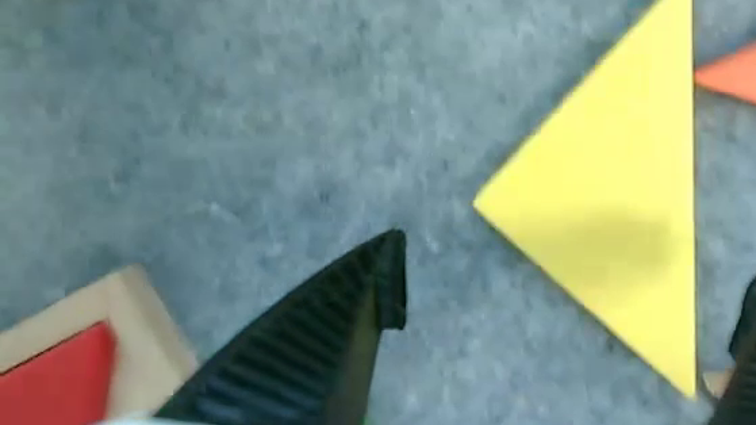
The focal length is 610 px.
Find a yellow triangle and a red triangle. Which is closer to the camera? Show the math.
Yellow triangle: pixel (610, 205), depth ≈ 13.9 cm
Red triangle: pixel (49, 397), depth ≈ 17.4 cm
Depths: 13.9 < 17.4
Answer: yellow triangle
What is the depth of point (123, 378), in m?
0.170
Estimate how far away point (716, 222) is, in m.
0.143
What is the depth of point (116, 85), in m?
0.166
